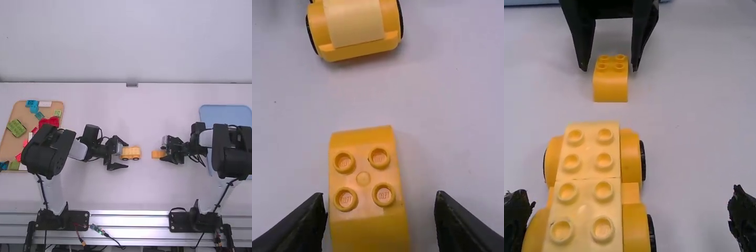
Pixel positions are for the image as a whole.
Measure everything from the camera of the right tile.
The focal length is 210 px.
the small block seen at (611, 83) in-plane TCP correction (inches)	1 left; 1 up
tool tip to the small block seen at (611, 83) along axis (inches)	4
